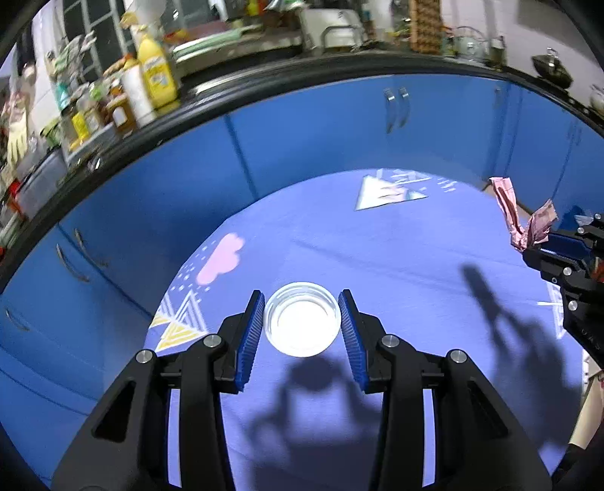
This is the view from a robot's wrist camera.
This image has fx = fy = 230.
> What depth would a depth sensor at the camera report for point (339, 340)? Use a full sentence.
The distance between the lens and point (339, 340) is 19.9 cm.
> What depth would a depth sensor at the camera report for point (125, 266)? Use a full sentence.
The distance between the lens and point (125, 266) is 36.9 cm.
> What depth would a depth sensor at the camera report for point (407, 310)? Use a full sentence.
The distance between the lens and point (407, 310) is 20.6 cm.
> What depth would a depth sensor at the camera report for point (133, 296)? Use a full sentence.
The distance between the lens and point (133, 296) is 41.8 cm.
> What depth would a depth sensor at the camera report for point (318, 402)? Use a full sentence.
The distance between the lens and point (318, 402) is 16.3 cm.
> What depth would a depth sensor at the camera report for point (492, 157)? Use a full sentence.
The distance between the lens and point (492, 157) is 92.7 cm.
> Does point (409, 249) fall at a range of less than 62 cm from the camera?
Yes
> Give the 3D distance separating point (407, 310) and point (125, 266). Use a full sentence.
The straight-line distance between point (407, 310) and point (125, 266) is 48.7 cm.
